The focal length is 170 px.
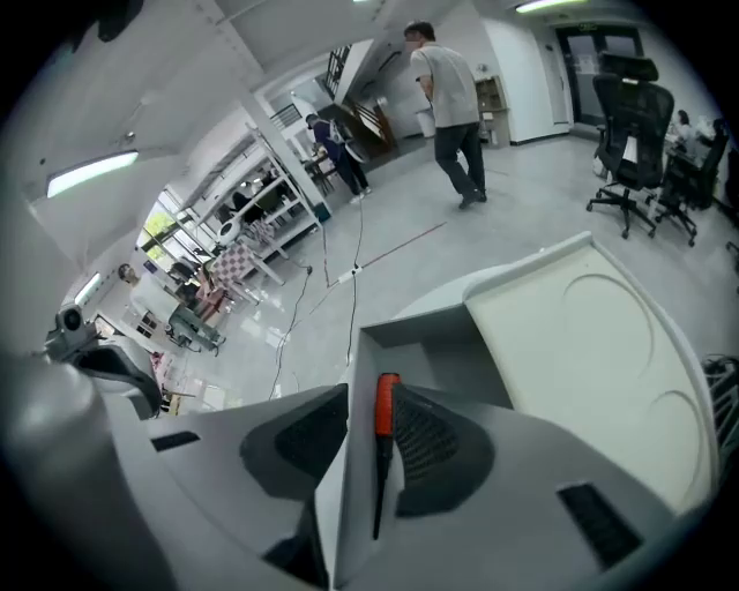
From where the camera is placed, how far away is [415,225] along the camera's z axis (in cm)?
152.1

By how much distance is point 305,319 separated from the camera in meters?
1.433

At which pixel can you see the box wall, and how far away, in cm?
[427, 336], 16.6 cm

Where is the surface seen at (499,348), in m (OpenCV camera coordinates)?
(0.080, 0.030, 0.091)

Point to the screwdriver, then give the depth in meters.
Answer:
[387, 406], 0.145 meters

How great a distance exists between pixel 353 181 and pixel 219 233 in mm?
1981

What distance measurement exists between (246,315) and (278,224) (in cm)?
213.4

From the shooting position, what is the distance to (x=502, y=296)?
0.107m

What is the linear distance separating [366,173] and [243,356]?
3.256 m

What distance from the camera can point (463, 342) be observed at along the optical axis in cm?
15.7

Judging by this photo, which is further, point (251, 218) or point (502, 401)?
point (251, 218)

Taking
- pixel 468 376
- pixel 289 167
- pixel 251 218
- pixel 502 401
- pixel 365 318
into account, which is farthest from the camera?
pixel 251 218

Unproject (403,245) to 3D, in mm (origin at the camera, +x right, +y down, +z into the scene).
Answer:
(292, -451, 1421)

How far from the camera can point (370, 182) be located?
9.020ft

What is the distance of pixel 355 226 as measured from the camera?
2077 millimetres

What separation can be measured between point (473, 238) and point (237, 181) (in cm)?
300.2

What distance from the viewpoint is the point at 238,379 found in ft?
4.582

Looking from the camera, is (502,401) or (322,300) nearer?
(502,401)

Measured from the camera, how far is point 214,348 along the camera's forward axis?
2060 mm
